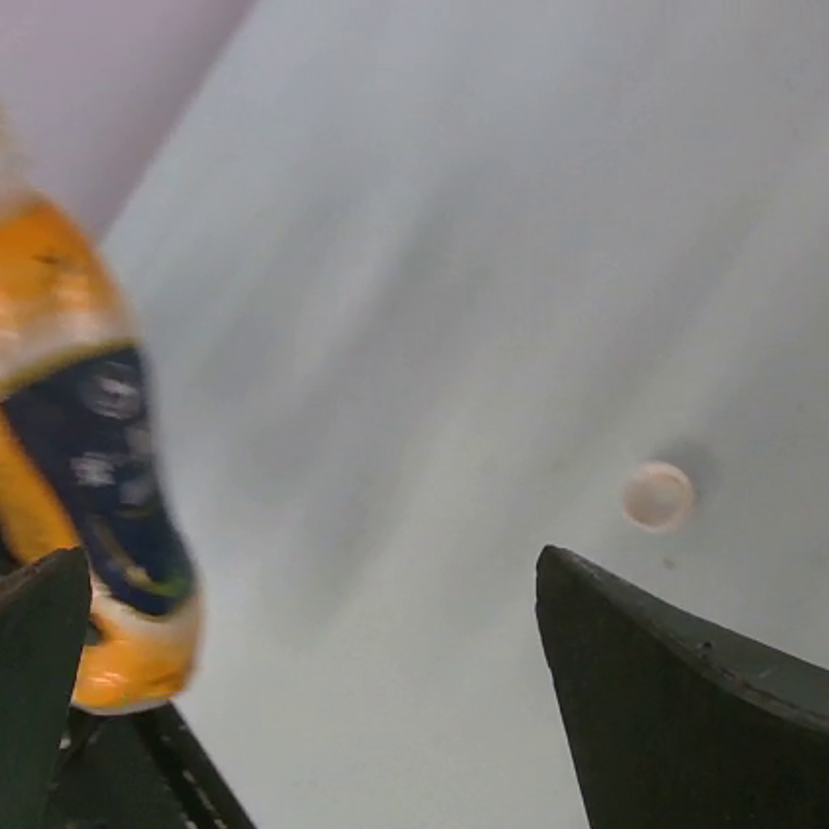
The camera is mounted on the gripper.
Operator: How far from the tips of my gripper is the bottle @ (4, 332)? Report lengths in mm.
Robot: roughly 101 mm
